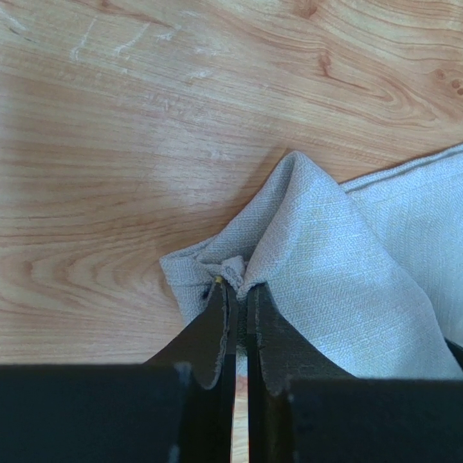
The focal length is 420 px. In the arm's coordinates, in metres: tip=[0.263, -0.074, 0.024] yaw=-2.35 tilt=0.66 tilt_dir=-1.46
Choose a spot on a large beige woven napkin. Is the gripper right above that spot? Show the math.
Large beige woven napkin: at (375, 249)
Spot straight below the gripper: (223, 267)
Error right in the picture ~ 0.068 m
Error up in the picture ~ 0.000 m
Picture right, in the arm's axes = (cos(yaw), sin(yaw)) = (cos(-2.35), sin(-2.35)) = (-0.703, -0.711)
Picture up, in the arm's axes = (-sin(yaw), cos(yaw)) = (0.711, -0.703)
Move = error right * picture right + error up * picture up = 0.068 * (-0.703, -0.711) + 0.000 * (0.711, -0.703) = (-0.048, -0.048) m
Target = tip + move = (0.263, -0.074) + (-0.048, -0.048) = (0.215, -0.122) m
Distance to move = sqrt((-0.048)**2 + (-0.048)**2) = 0.068 m
Lined up (within 0.02 m)? 0.068 >= 0.02, so no
